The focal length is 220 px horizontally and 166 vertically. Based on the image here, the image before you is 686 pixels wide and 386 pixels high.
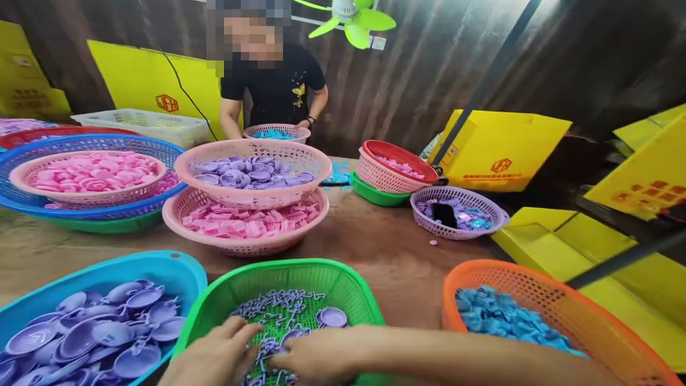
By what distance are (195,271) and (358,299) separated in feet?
0.953

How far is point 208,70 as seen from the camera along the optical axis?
3.645 ft

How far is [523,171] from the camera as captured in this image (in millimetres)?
1753

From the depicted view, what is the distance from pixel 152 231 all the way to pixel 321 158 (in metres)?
0.478

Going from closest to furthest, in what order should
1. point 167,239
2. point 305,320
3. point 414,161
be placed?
point 305,320 → point 167,239 → point 414,161

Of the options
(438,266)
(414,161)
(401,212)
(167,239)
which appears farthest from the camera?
(414,161)

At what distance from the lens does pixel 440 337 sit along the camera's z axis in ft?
0.817

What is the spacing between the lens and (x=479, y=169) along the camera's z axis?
1.644 meters

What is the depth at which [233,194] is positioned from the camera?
467mm

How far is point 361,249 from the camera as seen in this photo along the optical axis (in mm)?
626

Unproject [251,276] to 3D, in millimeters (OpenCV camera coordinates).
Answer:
(-170, 207, 420)

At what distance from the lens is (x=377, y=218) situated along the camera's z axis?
0.775m

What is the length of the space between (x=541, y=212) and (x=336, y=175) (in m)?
1.136

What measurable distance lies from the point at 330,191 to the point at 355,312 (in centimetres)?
61.1

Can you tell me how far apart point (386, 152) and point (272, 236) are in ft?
2.133

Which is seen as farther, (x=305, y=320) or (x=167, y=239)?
(x=167, y=239)

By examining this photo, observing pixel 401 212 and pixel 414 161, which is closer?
pixel 401 212

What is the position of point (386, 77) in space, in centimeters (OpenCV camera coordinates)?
(35.6, -126.6, 180.2)

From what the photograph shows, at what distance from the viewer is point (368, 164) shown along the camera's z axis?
2.520ft

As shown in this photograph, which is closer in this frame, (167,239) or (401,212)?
(167,239)

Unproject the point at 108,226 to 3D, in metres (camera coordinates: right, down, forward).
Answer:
(-0.530, 0.102, 0.516)

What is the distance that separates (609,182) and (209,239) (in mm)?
1624

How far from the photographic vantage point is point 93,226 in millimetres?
513
